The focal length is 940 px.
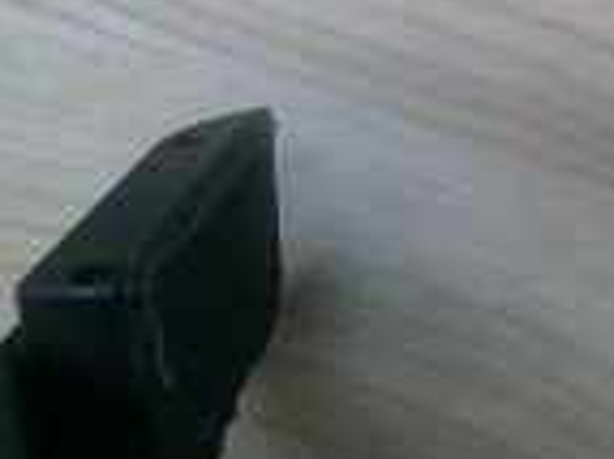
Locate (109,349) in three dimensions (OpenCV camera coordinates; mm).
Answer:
(-13, 8, 67)

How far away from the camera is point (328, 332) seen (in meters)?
0.107

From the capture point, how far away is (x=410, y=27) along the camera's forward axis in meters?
0.122

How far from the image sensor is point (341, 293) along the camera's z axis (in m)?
0.109

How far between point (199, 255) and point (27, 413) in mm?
16

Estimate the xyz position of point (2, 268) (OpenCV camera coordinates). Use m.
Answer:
(-0.034, 0.004, 0.118)

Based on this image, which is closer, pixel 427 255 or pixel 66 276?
pixel 66 276

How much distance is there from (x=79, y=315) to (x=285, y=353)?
0.143 feet

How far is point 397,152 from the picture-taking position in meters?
0.115

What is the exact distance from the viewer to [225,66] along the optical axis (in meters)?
0.124

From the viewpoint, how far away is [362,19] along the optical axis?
0.123 m

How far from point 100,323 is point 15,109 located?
0.224 ft

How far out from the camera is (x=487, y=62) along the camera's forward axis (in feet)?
0.385

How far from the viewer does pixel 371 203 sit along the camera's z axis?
113mm

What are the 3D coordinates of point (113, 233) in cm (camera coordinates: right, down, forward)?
(-1.3, 0.0, 7.1)

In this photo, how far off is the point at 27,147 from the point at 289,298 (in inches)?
1.56

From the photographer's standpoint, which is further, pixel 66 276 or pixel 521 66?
pixel 521 66

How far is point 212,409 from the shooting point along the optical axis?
0.078 metres
